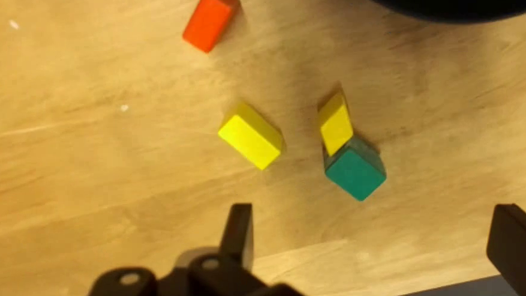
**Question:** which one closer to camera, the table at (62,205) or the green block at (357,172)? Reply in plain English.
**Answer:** The green block, by the look of it.

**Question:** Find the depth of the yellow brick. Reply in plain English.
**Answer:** Looks like 263 mm.

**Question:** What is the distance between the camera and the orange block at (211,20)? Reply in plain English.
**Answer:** The orange block at (211,20) sits about 227 mm away.

